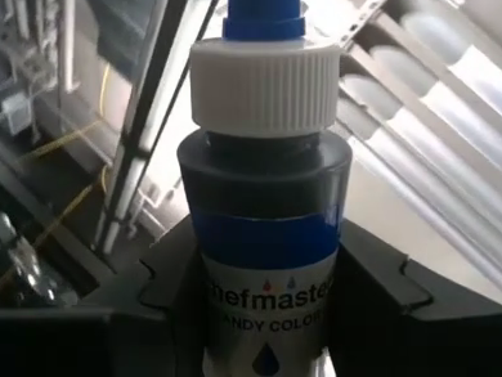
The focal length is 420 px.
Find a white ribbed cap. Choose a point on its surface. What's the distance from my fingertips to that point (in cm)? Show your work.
Where the fingertips would meet: pixel (262, 222), depth ≈ 11.0 cm
White ribbed cap: pixel (263, 82), depth ≈ 6.9 cm
Ahead = object depth - fingertip depth = 6.9 - 11.0 = -4.1 cm
Right of the fingertips ≈ -0.4 cm
Down from the fingertips ≈ -3.0 cm
Straight-line distance = sqrt(ahead^2 + right^2 + down^2) = sqrt((-4.1)^2 + (-0.4)^2 + (-3.0)^2) = 5.1 cm
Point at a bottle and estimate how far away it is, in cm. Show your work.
Position in the image: (263, 158)
Edge pixels: (180, 145), (348, 145)
Size in pixels = 348 - 180 = 168 px
Real size ≈ 3.2 cm
Distance from the camera = focal length * real size / size in pixels = 420 * 3.2 / 168 = 8.0 cm
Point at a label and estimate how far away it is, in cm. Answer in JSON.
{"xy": [268, 256], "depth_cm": 7.4}
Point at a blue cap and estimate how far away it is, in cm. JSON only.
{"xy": [265, 18], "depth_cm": 7.2}
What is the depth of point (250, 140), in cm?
7.4
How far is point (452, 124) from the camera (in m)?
1.39
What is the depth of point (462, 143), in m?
1.42
